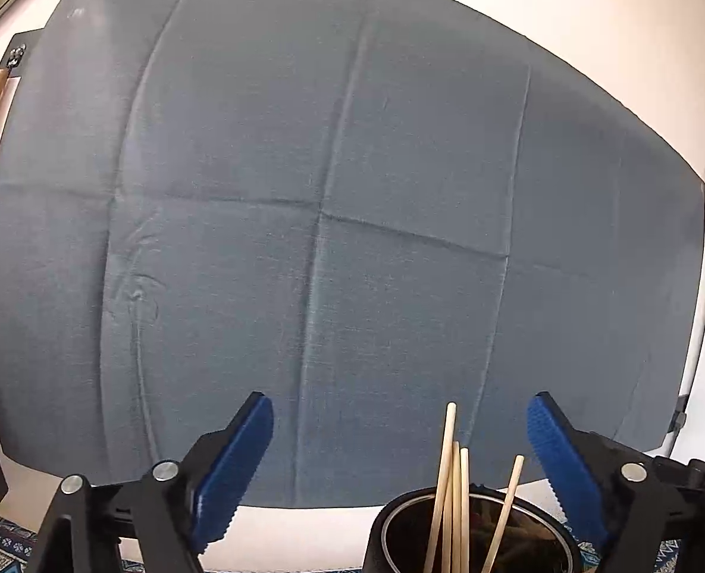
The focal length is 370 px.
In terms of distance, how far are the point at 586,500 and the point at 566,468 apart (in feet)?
0.05

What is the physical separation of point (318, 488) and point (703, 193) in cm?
93.2

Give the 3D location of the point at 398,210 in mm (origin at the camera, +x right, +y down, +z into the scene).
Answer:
(43, -72, 341)

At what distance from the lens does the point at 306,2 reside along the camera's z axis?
29.6cm

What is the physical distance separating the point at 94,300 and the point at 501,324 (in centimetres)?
42.3

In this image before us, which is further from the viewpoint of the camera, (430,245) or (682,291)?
(682,291)

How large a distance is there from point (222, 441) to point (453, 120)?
1.200 ft

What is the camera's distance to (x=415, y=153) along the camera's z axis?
341 mm

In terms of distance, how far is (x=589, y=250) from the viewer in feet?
1.35

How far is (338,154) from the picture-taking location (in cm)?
32.3

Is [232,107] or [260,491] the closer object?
[232,107]

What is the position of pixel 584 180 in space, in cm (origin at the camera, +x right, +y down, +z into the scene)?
(30.4, -14.6, 40.2)

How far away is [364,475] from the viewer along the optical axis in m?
0.36

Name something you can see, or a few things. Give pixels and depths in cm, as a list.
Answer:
- wall sheet [310, 209]: 32.0 cm
- sticks [447, 501]: 17.7 cm

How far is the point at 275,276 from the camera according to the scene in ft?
1.04

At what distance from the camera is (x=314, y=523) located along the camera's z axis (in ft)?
1.11

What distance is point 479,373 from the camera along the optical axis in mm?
382

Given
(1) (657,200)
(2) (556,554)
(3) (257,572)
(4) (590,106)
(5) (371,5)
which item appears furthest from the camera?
(1) (657,200)
